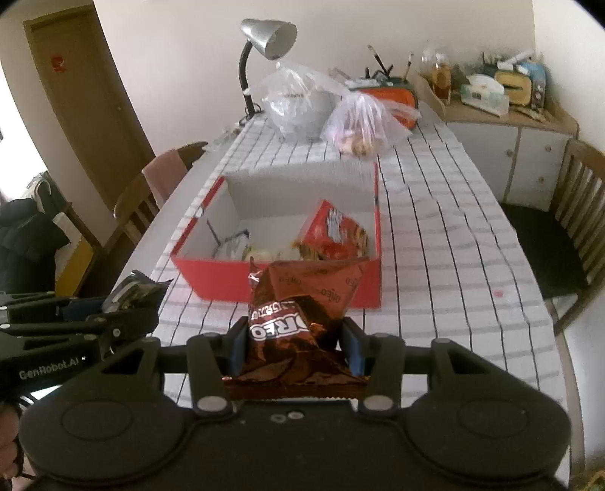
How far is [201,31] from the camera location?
807mm

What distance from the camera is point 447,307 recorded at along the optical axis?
339 millimetres

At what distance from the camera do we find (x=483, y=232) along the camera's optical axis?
1.325 ft

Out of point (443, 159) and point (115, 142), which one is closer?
point (443, 159)

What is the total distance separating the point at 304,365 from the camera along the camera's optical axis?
4.45 inches

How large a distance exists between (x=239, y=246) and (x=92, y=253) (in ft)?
6.222

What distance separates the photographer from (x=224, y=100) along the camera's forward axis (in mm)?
1042

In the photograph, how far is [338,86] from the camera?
21.84 inches

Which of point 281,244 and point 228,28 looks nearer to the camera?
point 281,244

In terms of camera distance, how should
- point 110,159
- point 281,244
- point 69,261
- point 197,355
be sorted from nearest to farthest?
point 197,355 → point 281,244 → point 69,261 → point 110,159

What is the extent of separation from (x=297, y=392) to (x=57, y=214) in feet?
7.116

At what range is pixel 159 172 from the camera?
2.881 feet

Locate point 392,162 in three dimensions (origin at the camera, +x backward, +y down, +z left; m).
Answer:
(-0.600, -0.219, -0.220)

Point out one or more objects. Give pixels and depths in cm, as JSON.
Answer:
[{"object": "brown Oreo bag", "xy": [299, 314], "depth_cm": 12.6}, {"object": "red box", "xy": [212, 274], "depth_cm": 36.3}, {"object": "black packet", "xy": [136, 291], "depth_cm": 16.8}]

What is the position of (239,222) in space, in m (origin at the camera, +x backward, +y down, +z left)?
(-0.557, -0.070, 0.115)

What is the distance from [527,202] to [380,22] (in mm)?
882

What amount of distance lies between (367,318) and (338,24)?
3.366 feet

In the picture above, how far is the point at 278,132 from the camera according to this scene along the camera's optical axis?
79.1 cm
